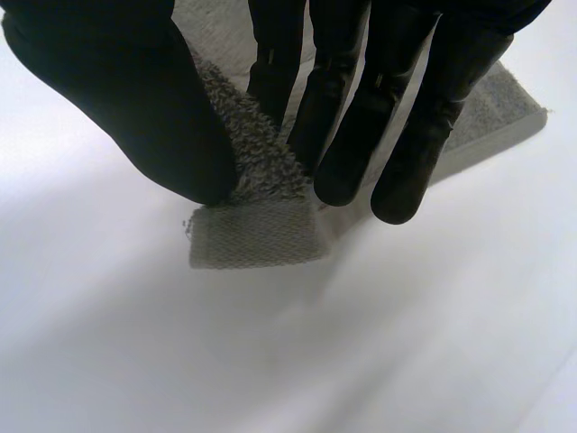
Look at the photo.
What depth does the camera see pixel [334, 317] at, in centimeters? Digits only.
29.7
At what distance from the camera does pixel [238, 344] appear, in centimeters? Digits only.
28.4
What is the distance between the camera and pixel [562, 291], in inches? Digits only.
13.1
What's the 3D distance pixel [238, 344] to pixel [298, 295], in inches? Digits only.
2.5
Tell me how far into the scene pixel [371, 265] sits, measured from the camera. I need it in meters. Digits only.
0.309
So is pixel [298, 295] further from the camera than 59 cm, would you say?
no
